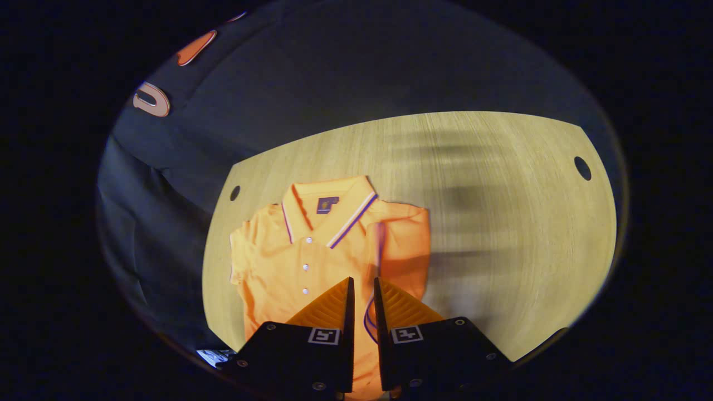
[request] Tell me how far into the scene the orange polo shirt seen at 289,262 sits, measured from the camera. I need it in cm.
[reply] I'd estimate 25.8 cm.
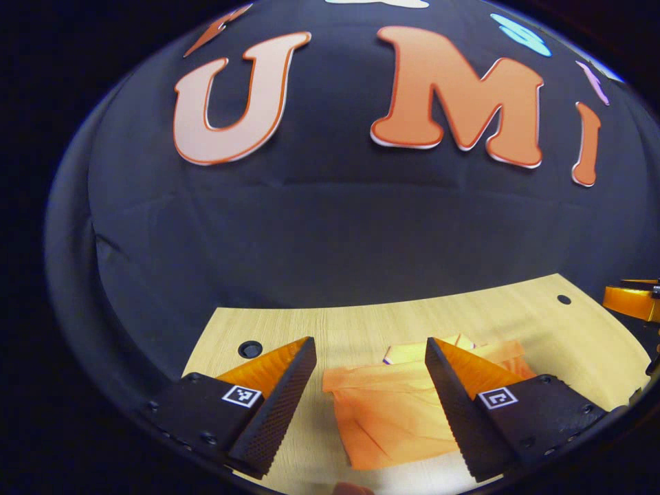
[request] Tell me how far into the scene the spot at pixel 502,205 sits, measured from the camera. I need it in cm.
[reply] I'd estimate 35.6 cm.
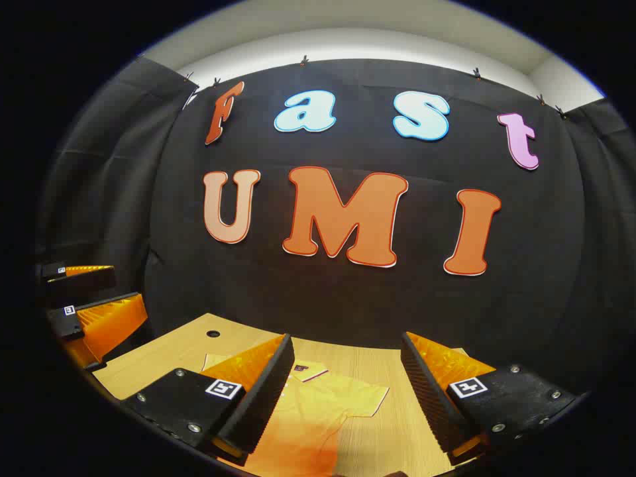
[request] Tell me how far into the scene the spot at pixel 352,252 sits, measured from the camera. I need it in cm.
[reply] I'd estimate 62.4 cm.
